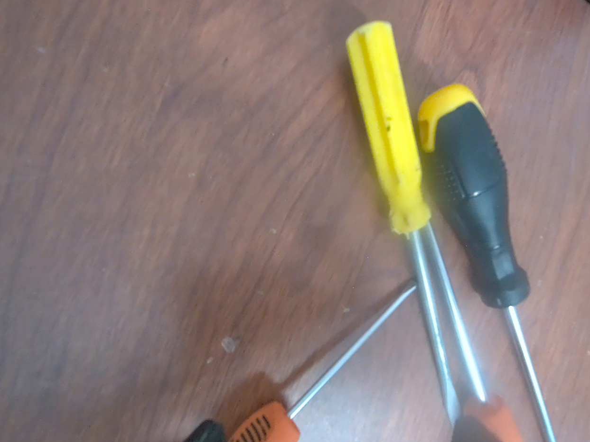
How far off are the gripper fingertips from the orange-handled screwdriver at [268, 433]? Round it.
3 centimeters
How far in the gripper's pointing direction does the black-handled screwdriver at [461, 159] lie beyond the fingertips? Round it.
6 centimeters
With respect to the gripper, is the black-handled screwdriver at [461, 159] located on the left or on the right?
right
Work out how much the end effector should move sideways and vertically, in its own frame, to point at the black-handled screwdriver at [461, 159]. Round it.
right by 4 centimeters, up by 6 centimeters
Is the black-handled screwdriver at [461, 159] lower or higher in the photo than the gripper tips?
higher
